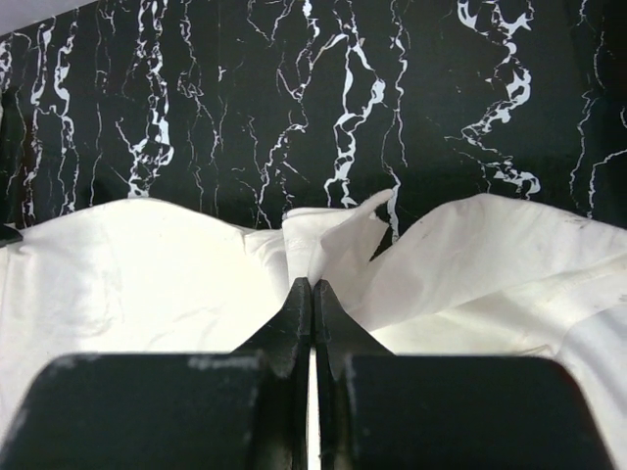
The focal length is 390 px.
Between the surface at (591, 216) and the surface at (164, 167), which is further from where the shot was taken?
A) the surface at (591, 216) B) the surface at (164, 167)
B) the surface at (164, 167)
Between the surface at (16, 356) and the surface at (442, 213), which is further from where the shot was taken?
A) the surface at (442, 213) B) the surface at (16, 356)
B) the surface at (16, 356)
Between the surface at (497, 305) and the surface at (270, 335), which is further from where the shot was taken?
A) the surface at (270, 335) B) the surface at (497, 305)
B) the surface at (497, 305)
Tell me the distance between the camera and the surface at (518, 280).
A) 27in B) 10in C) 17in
B) 10in
